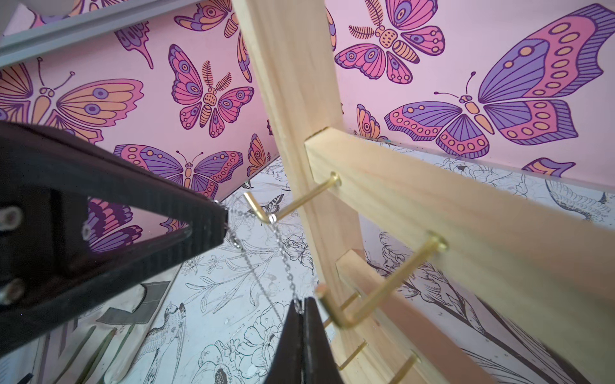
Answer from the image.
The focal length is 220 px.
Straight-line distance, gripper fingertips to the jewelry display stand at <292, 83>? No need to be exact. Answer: 9 cm.
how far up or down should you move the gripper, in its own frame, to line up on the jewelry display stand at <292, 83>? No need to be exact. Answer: 8 cm up.
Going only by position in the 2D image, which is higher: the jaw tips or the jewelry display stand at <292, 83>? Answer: The jewelry display stand at <292, 83>.
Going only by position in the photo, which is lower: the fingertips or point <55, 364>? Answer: Point <55, 364>.
